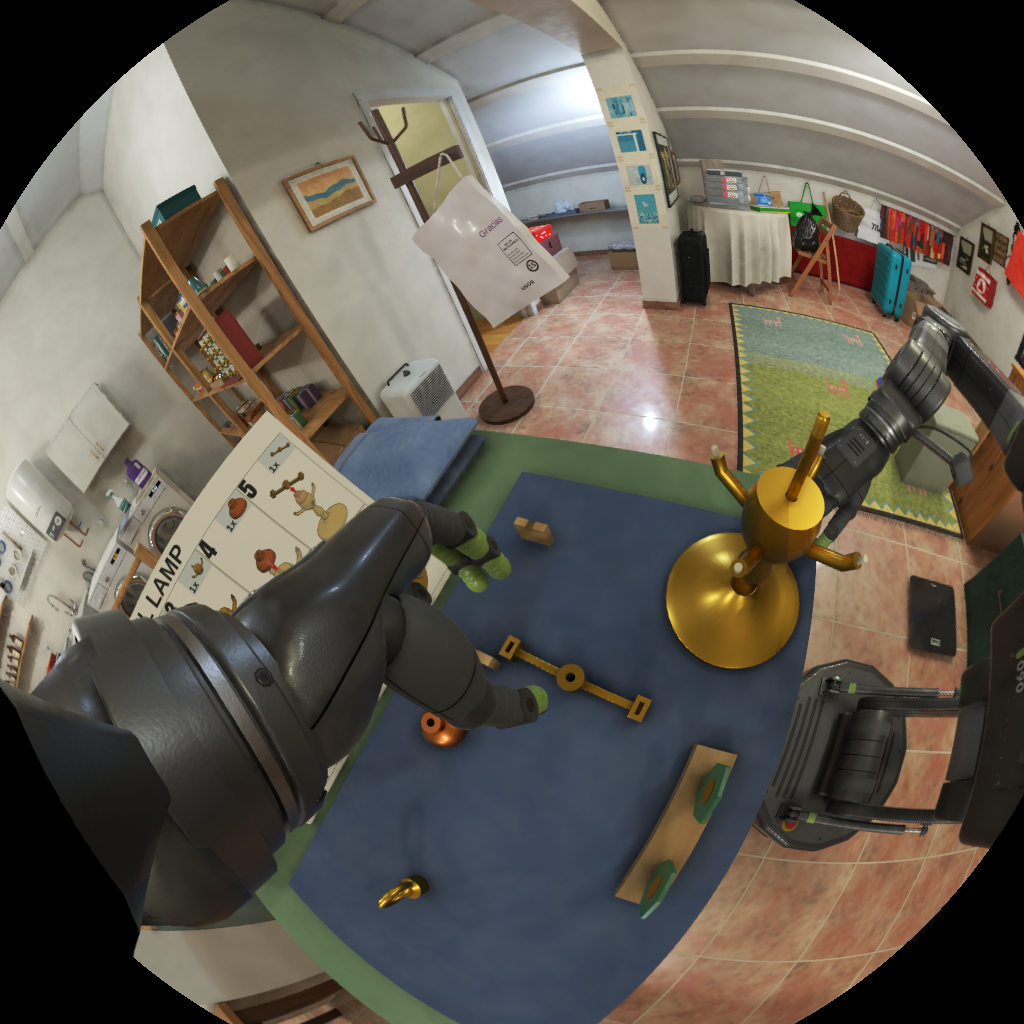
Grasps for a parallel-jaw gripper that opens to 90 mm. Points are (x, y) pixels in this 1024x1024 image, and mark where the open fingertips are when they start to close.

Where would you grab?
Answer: [[510, 530], [562, 542]]

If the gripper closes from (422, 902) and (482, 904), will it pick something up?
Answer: No

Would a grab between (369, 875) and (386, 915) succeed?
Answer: No

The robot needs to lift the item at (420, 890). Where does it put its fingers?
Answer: [[394, 874], [409, 908]]

